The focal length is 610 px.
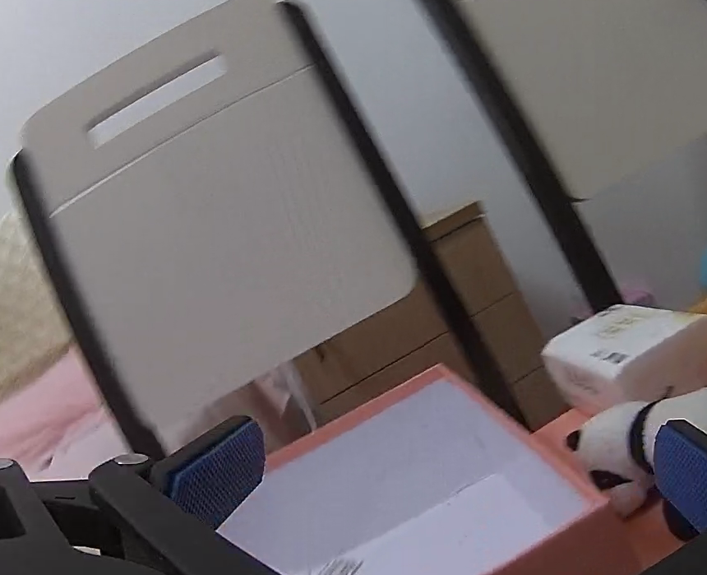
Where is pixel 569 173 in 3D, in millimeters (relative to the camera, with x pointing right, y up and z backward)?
(200, 108, -547)

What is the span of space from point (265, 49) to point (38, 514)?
1.790 ft

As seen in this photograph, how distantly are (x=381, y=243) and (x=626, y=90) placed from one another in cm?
29.3

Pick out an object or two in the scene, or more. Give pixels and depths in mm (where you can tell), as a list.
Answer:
- black-and-white panda plush (704, 411)
- open salmon box (530, 449)
- white tissue pack (629, 354): 367 mm

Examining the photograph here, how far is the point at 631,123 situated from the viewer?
1.813 ft

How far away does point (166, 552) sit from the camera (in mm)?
73

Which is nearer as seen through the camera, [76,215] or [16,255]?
[76,215]

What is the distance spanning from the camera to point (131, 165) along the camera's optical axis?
554 millimetres

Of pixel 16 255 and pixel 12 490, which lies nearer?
pixel 12 490

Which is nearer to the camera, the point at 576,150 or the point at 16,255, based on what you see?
the point at 576,150

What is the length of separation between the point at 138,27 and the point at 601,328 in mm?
1351

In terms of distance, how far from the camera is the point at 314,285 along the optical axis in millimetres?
551

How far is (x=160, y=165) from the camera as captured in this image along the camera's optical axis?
0.554 metres

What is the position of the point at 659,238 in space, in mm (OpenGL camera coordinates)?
(564, 92, -1042)

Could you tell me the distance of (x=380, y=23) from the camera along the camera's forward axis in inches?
55.78

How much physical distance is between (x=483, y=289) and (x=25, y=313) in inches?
39.44

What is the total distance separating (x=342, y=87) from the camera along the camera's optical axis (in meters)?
0.555

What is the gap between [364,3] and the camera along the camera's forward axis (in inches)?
55.54
